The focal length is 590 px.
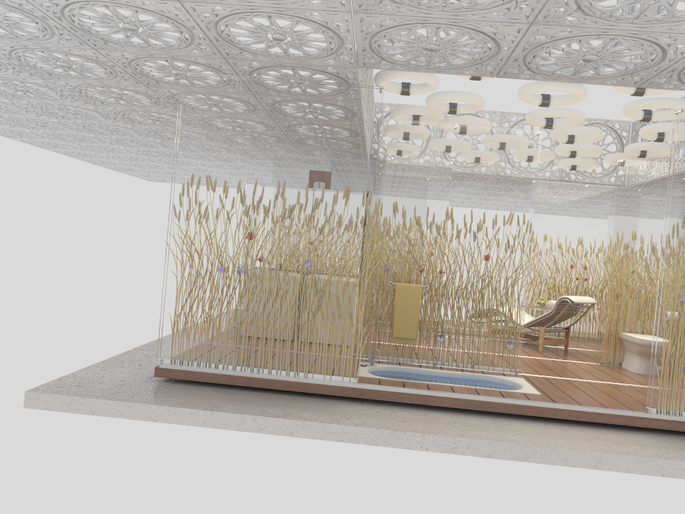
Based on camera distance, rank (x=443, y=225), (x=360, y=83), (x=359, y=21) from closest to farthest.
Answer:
1. (x=359, y=21)
2. (x=360, y=83)
3. (x=443, y=225)

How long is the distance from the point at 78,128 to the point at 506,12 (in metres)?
8.24

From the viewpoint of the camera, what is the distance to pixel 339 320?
5194mm

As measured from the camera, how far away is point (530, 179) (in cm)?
631

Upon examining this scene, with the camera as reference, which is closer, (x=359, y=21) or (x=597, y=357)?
(x=359, y=21)

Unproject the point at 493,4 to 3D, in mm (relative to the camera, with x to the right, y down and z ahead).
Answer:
(951, -1593, 3741)

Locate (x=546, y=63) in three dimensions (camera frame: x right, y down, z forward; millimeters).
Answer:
(1629, -1549, 4744)

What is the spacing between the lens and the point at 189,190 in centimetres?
527

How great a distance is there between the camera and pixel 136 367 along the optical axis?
5.81 metres

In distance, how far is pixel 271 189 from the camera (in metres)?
5.22

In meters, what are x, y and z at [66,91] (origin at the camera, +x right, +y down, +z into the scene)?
(-3.38, -2.03, 7.27)

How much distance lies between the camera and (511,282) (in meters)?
6.33

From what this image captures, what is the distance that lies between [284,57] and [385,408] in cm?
317

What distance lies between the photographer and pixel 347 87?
517cm

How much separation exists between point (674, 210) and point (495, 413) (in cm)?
231

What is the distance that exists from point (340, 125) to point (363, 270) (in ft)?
4.21

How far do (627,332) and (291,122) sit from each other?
510 centimetres

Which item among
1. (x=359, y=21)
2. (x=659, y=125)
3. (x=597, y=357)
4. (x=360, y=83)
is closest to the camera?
(x=359, y=21)

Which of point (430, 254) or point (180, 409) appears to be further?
point (430, 254)

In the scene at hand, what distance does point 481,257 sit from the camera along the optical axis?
635cm

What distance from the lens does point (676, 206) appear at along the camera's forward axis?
16.4 feet

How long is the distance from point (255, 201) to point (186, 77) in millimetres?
1256

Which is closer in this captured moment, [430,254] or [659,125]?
[430,254]
